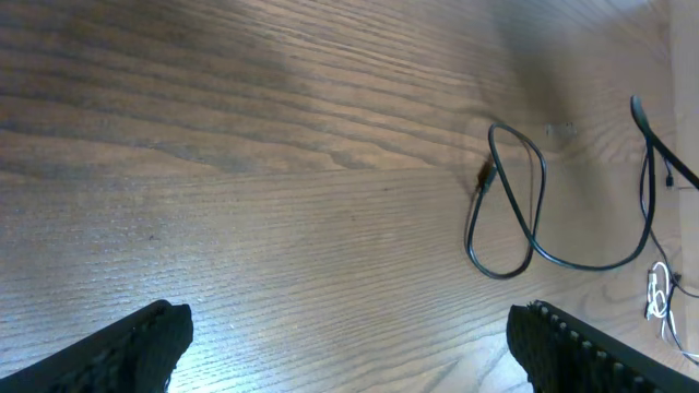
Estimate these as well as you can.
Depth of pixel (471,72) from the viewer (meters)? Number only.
0.349
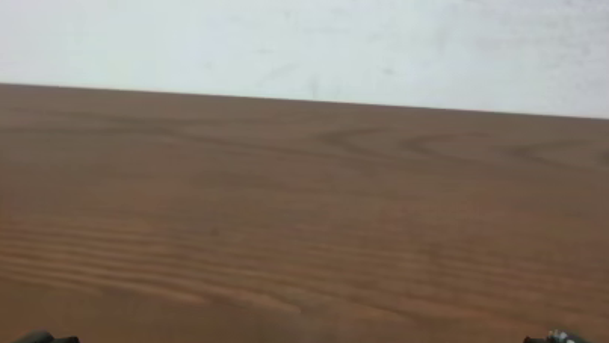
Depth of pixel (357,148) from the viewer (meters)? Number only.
0.517
